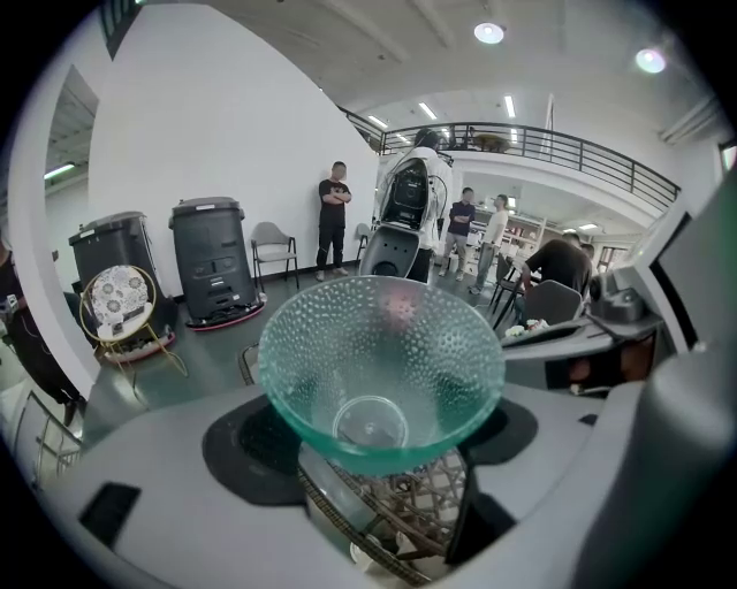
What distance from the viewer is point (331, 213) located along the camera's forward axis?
2.211 m

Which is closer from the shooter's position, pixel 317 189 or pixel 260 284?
pixel 260 284

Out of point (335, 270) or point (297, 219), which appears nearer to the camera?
point (297, 219)

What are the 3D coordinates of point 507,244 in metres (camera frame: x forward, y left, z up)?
(3.230, -3.068, 1.123)

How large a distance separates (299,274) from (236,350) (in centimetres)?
158.5

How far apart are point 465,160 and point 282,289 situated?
452.7 cm

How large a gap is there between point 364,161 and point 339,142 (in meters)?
0.619

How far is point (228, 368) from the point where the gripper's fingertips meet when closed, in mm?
1308

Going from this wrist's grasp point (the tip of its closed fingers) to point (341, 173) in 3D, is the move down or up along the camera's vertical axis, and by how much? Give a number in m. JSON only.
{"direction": "up", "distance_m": 1.687}

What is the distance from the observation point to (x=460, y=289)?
2.913 meters

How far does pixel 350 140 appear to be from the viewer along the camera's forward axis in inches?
89.04

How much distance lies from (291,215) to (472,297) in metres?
3.023

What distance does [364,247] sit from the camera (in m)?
3.112

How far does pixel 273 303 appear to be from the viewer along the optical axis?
5.516 ft

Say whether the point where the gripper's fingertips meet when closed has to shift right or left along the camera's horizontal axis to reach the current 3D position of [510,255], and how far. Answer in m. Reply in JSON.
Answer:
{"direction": "right", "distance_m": 3.099}

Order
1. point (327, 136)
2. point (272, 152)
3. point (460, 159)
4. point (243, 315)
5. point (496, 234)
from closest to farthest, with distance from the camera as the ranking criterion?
point (243, 315), point (272, 152), point (327, 136), point (496, 234), point (460, 159)

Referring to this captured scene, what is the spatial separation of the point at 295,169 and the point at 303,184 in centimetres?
22.6

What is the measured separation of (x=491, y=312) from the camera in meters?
2.246

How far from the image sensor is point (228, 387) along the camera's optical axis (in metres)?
0.797

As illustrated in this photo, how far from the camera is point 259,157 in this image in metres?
1.497

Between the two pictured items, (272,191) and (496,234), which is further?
(496,234)

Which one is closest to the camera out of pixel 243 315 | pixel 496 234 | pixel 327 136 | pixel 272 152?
pixel 243 315

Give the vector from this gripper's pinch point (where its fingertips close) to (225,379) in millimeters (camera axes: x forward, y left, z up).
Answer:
(724, 916, -478)

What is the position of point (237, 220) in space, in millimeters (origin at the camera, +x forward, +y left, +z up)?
(1119, 1050, 589)

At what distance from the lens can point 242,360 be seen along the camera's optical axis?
32.8 cm

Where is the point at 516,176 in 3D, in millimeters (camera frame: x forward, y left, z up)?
(2554, -3041, 2462)

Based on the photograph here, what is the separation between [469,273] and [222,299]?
14.589ft
